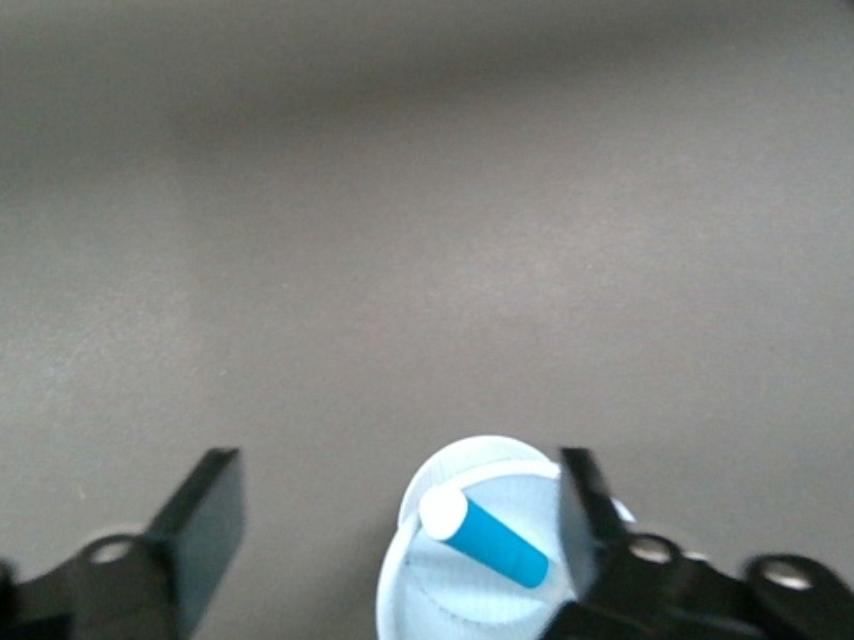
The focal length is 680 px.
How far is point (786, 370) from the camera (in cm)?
32.5
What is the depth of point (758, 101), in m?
0.354
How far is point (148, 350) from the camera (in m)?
0.324
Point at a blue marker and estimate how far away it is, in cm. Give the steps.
Location: (454, 521)
Edges: (470, 556), (497, 519)
Apparent size = sqrt((497 - 470)^2 + (556 - 519)^2) = 46 px
True size ≈ 1.5 cm
Distance from the camera = focal length * true size / apparent size = 680 * 1.5 / 46 = 22.2 cm
